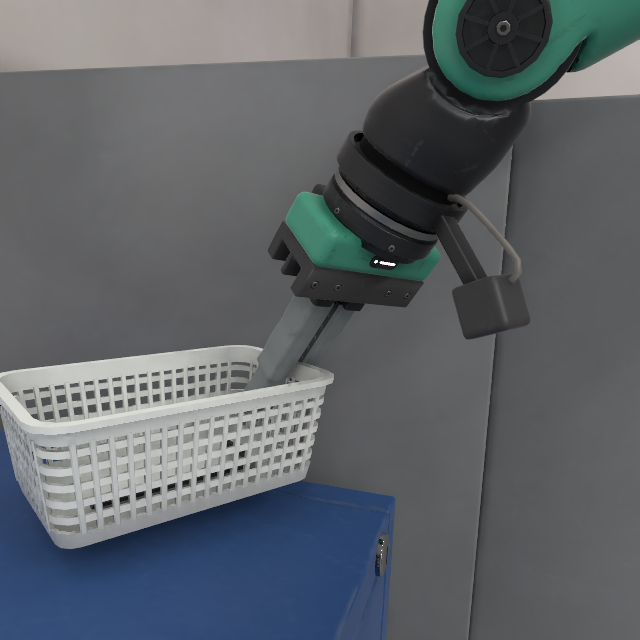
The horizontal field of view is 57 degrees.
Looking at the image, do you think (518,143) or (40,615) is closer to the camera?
(40,615)

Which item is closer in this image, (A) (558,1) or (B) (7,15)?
(A) (558,1)

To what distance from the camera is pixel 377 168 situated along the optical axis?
0.264 m

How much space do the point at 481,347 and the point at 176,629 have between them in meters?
0.271

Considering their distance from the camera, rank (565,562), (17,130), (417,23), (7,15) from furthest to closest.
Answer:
(417,23)
(7,15)
(17,130)
(565,562)

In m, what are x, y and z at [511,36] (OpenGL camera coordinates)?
(0.073, 0.108, -0.224)

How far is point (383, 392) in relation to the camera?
1.446 ft

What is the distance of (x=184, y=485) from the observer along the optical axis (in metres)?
0.315

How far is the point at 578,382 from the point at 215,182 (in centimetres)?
30.7

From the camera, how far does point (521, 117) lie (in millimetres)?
251

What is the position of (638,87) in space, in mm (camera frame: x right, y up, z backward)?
(819, 598, -1511)

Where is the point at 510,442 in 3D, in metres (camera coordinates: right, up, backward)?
(0.143, -0.092, -0.441)

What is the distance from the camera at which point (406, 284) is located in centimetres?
32.5

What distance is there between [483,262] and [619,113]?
128 mm

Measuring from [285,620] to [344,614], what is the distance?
0.082ft

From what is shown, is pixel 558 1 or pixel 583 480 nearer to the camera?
pixel 558 1

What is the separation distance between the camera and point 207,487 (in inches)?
11.37

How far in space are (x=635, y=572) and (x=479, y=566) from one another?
0.360 ft

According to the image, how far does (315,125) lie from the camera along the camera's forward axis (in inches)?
16.88

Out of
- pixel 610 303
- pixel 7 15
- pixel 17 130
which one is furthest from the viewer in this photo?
pixel 7 15

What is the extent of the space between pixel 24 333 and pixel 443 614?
0.428 meters

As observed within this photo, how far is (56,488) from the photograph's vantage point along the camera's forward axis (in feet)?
0.804

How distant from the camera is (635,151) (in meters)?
0.383
